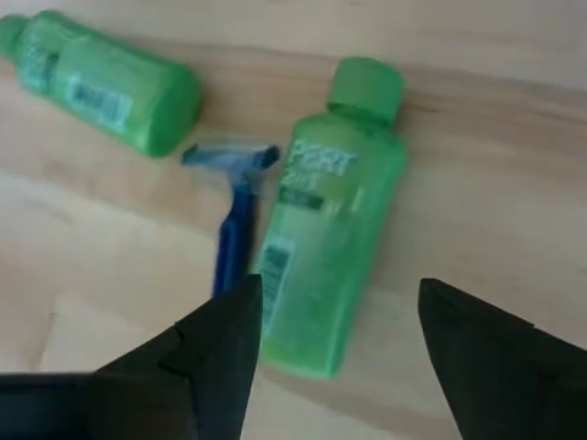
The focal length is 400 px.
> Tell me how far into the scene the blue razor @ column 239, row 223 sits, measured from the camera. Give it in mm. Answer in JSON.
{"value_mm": 151}
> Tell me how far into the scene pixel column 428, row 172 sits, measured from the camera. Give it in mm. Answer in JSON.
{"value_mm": 135}
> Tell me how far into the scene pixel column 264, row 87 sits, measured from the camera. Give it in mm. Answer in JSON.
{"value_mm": 157}
